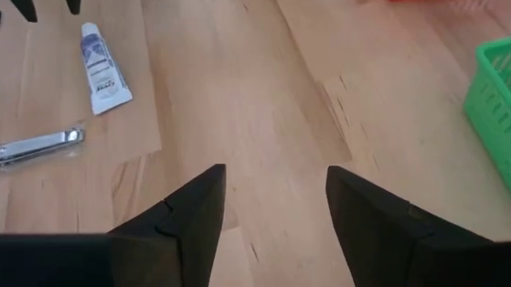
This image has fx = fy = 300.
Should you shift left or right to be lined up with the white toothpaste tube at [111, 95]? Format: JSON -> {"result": "left"}
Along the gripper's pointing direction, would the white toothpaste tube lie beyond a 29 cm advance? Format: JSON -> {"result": false}
